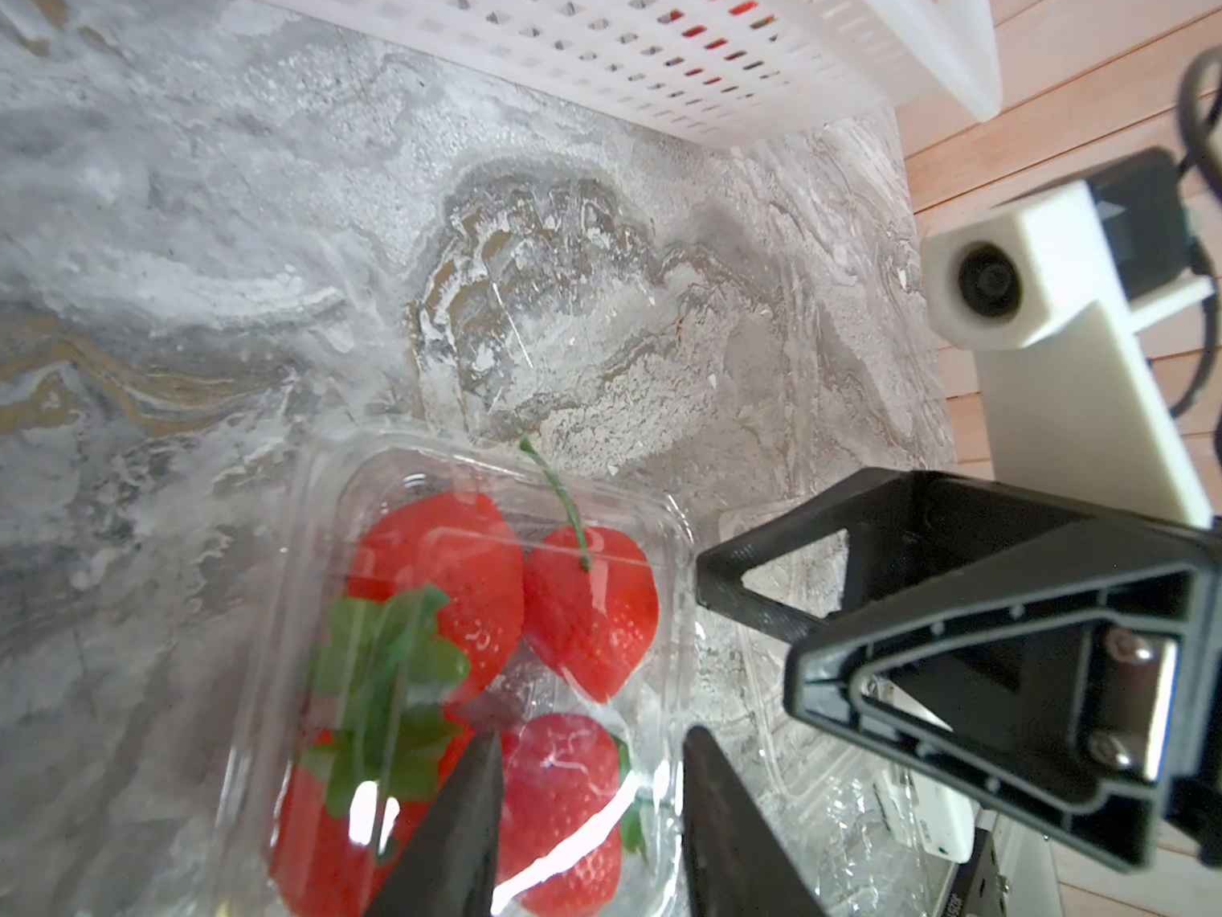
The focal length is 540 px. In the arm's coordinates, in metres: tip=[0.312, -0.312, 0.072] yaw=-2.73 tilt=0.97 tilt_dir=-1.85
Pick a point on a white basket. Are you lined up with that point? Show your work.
White basket: pixel (719, 47)
Spot straight below the gripper: (437, 700)
Error right in the picture ≈ 0.041 m
Error up in the picture ≈ 0.162 m
Picture right, in the arm's axes = (cos(yaw), sin(yaw)) = (cos(-2.73), sin(-2.73)) = (-0.916, -0.400)
Picture up, in the arm's axes = (-sin(yaw), cos(yaw)) = (0.400, -0.916)
Move = error right × picture right + error up × picture up = 0.041 × (-0.916, -0.400) + 0.162 × (0.400, -0.916) = (0.027, -0.165) m
Goal = tip + move = (0.312, -0.312) + (0.027, -0.165) = (0.339, -0.477) m
Distance to move = √(0.027² + (-0.165)²) = 0.167 m
Lined up (within 0.02 m)? 0.167 ≥ 0.02, so no
